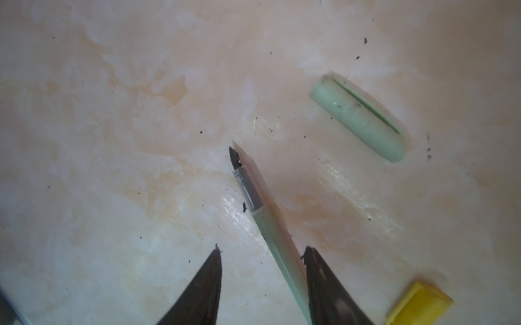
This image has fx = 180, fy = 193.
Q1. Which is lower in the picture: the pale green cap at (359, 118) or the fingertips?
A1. the fingertips

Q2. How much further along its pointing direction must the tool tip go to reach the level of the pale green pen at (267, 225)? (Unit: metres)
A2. ~0.021 metres

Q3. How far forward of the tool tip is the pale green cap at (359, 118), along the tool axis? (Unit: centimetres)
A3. ~3.1 centimetres

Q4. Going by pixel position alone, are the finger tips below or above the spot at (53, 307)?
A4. above

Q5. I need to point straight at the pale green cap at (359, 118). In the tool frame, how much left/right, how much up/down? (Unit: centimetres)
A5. 5.2 centimetres to the right, 6.0 centimetres up

